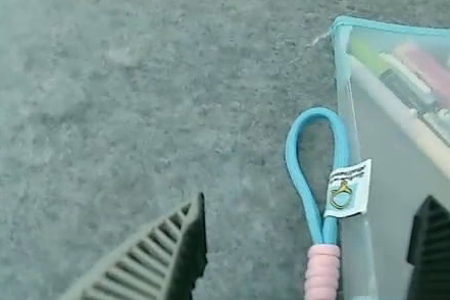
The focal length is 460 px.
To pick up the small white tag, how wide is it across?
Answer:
2.3 cm
